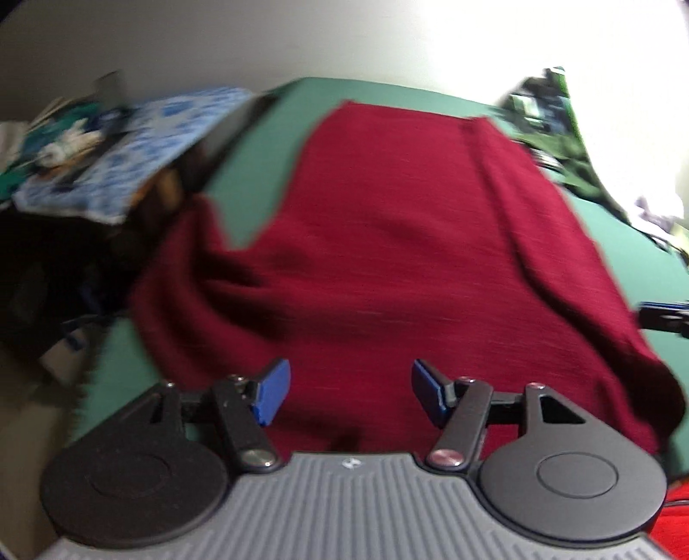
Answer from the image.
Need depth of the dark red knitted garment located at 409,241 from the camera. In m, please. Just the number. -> 0.282
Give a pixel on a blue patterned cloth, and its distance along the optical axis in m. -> 142,151, 0.398 metres
